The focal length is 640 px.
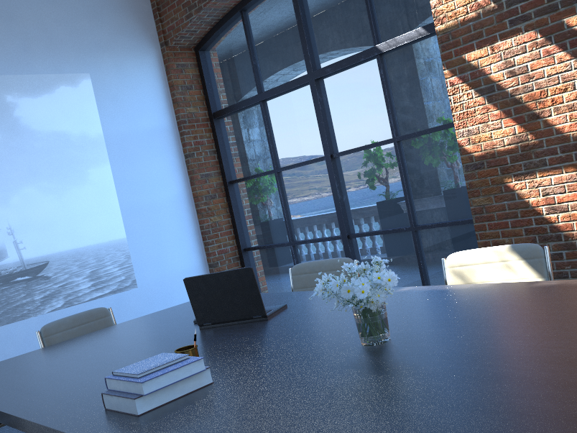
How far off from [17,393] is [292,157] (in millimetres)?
4576

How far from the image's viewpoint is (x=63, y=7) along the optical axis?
269 inches

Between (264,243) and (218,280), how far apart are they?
14.4ft

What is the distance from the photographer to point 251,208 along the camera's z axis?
7608mm

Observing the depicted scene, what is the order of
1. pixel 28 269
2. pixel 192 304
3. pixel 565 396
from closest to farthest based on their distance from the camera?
pixel 565 396 → pixel 192 304 → pixel 28 269

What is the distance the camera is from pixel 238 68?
733 cm

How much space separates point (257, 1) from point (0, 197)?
130 inches

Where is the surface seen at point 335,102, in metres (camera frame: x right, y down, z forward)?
(0.46, -1.13, 6.32)

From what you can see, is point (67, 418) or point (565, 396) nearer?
point (565, 396)

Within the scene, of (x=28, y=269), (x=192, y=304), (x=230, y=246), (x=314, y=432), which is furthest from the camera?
(x=230, y=246)

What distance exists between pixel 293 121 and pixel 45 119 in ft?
8.27

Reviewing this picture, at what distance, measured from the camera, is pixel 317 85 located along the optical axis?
21.0 feet

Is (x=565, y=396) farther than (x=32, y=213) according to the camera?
No

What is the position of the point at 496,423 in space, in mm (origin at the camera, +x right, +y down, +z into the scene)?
(450, 448, 1357)

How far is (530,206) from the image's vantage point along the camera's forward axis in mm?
4467

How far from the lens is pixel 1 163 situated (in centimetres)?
624

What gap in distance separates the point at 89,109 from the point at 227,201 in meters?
1.89

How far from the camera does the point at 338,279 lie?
7.30 ft

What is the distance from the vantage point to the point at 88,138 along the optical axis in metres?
6.84

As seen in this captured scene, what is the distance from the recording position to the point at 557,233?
4356 millimetres

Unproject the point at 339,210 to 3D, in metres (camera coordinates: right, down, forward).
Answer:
(0.52, -0.06, 6.45)

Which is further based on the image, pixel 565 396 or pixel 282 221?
pixel 282 221

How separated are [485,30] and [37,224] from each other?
4534mm
